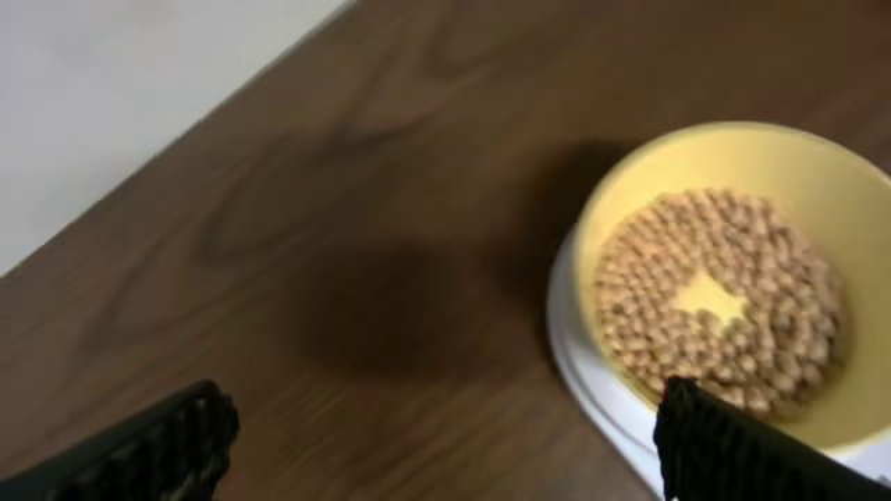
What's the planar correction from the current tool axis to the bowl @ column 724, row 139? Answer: right by 4.4 in; up by 1.3 in
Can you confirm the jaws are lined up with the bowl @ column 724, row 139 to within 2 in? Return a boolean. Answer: false
